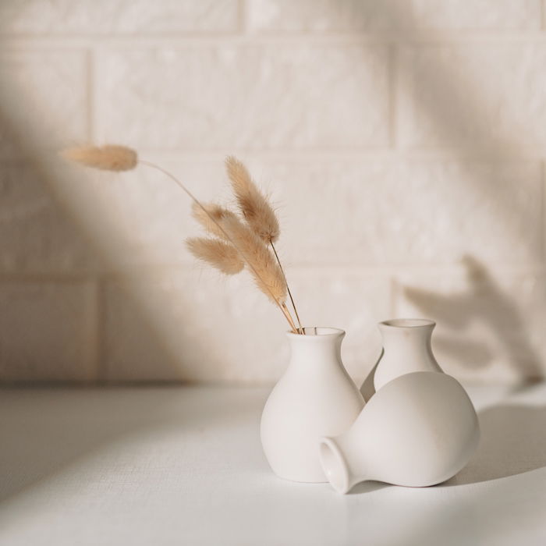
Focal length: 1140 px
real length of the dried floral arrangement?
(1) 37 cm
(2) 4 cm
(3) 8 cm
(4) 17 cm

4

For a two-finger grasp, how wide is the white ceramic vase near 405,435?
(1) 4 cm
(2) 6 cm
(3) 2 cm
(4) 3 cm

2

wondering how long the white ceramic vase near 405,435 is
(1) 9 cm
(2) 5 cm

1

